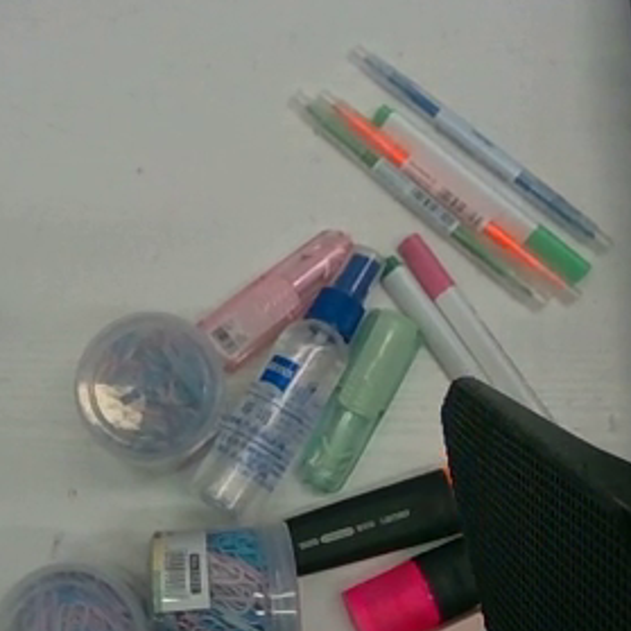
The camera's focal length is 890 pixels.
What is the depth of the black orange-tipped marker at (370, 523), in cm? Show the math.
True size: about 2.6 cm
Edges: (361, 493), (381, 555)
Size in pixels = sqrt((381 - 361)^2 + (555 - 493)^2) = 65 px
Depth = focal length * true size / size in pixels = 890 * 2.6 / 65 = 35.6 cm
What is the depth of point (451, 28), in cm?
44.2
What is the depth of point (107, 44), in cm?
44.3
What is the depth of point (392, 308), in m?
0.41
